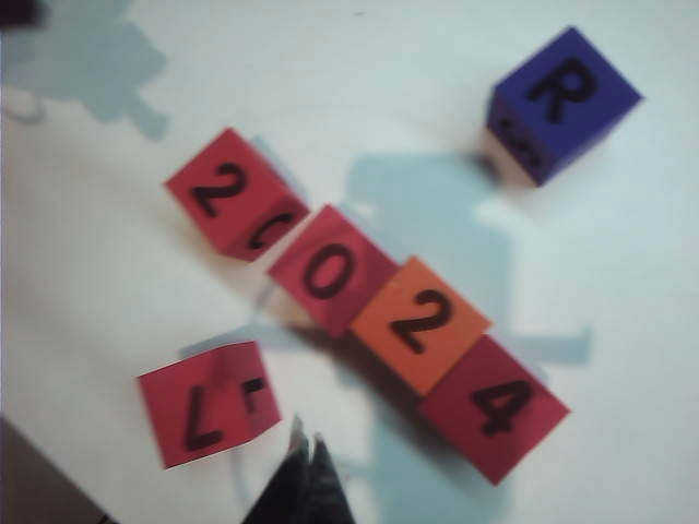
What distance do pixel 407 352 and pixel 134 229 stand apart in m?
0.20

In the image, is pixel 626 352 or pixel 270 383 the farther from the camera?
pixel 270 383

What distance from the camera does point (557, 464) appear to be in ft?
0.90

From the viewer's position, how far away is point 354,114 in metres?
0.31

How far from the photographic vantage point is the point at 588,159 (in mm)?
287

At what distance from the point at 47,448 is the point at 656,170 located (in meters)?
0.41

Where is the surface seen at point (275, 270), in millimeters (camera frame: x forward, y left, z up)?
(258, 42, -5)

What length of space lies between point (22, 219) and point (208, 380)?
19.5 cm

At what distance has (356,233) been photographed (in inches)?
9.95

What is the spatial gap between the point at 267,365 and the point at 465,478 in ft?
0.44

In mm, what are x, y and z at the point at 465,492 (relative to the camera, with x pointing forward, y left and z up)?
(281, -62, -131)

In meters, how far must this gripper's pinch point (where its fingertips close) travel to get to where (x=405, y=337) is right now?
0.15

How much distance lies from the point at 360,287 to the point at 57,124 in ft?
0.83

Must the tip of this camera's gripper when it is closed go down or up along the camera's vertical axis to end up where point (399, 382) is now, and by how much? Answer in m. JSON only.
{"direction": "down", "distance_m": 0.035}

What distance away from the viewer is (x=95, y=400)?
321 mm

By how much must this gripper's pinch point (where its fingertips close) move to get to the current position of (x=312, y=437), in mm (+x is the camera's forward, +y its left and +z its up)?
(201, 17, -68)

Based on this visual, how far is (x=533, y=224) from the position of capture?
0.947ft

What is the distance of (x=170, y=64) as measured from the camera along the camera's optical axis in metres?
0.34

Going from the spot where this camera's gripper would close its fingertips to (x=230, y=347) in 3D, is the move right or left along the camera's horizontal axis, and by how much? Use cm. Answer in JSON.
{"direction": "left", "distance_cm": 5.9}

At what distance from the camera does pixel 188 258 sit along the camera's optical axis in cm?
32.0

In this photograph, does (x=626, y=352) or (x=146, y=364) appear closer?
(x=626, y=352)

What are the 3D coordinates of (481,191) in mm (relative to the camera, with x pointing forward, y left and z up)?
(295, -74, 41)

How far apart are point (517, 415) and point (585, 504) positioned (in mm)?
86

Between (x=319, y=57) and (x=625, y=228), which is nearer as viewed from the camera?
(x=625, y=228)

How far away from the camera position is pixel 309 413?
0.30 metres
